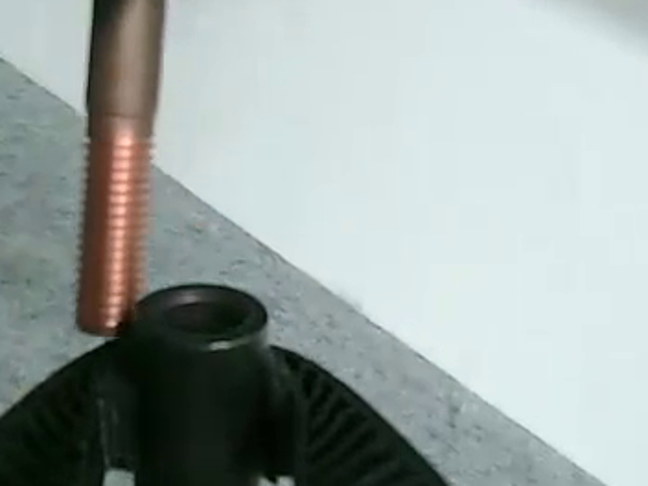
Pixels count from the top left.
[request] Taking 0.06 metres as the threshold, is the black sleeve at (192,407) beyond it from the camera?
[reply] Yes
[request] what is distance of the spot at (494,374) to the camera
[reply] About 0.457 metres from the camera.
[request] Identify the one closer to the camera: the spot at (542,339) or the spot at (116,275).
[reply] It's the spot at (116,275).
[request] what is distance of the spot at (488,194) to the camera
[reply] It's roughly 0.445 metres from the lens.
